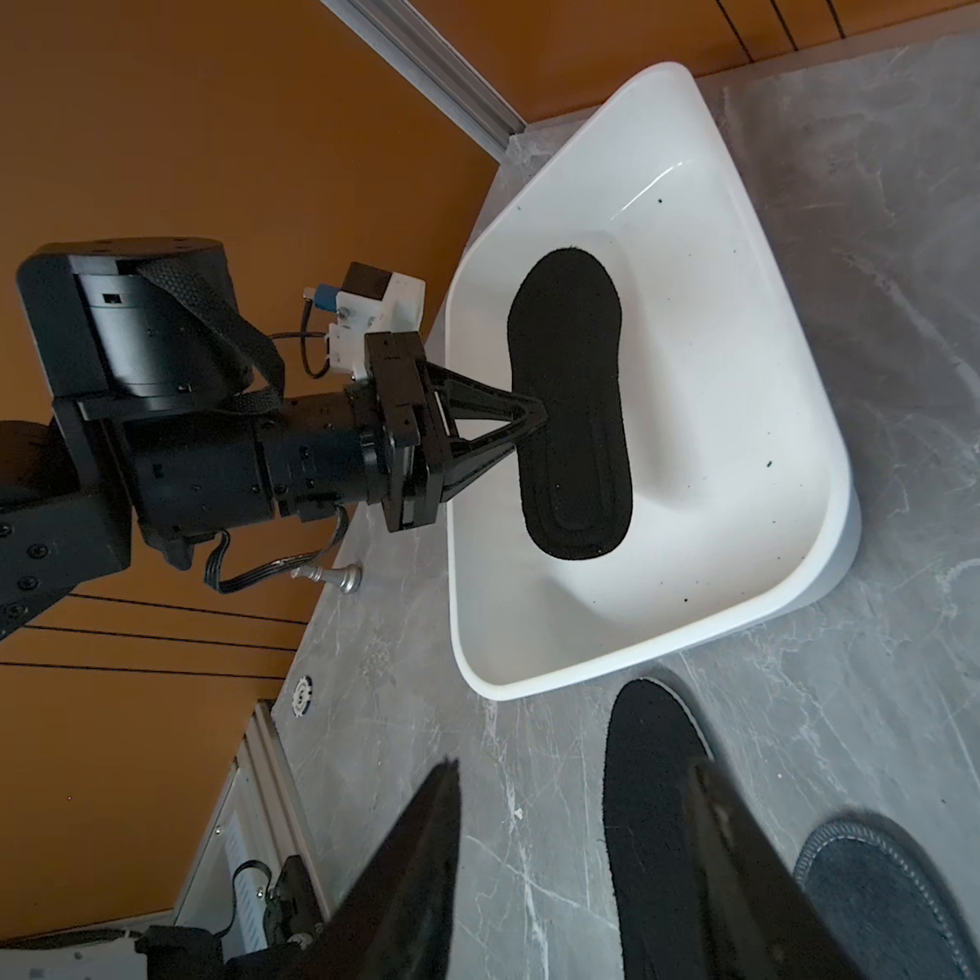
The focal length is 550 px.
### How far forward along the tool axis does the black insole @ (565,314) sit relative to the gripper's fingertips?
For the fingertips to be even with the black insole @ (565,314), the arm must advance 347 mm.

